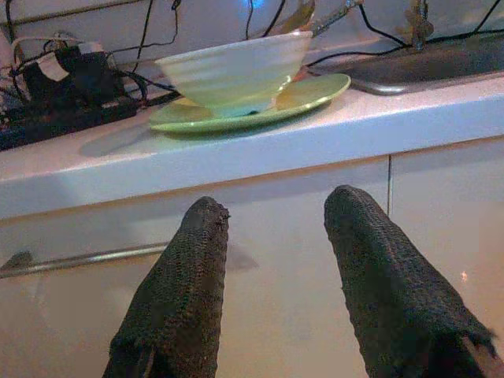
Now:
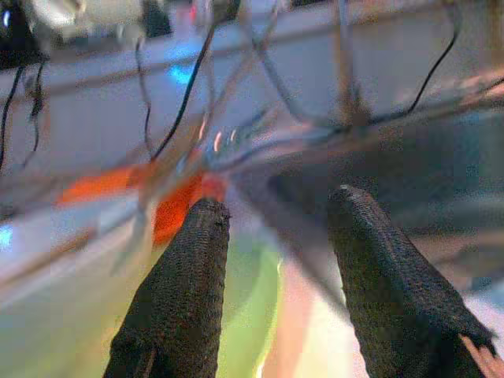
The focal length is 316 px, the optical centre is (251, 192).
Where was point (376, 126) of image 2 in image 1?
[436, 45]
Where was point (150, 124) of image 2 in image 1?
[250, 24]
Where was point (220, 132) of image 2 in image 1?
hidden
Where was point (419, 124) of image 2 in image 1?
[475, 45]
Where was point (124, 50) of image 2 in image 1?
out of view
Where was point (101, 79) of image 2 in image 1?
out of view
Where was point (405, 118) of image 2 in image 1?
[465, 40]
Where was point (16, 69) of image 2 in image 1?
out of view
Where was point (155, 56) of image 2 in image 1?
out of view
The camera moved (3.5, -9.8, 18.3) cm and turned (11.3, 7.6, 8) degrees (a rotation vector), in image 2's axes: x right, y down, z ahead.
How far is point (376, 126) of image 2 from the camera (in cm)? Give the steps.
Same point in image 1: (436, 45)
Lens distortion: too large to triangulate
Depth by eye ≈ 57.3 cm
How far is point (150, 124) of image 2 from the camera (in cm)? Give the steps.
Same point in image 1: (250, 24)
Lens distortion: small
Without the rotation = (250, 24) rotated by (-11.3, -7.6, -8) degrees = (192, 100)
Disparity in x = 192 - 150 = 42 px
Pixels from centre = 192 - 251 = -59 px
Depth = (focal length * move right - pixels from centre * move ahead) / disparity = (316 * 3.5 - (-59) * 18.3) / 42 = (1106 - (-1079.7)) / 42 = 2185.7 / 42 = 52.0 cm
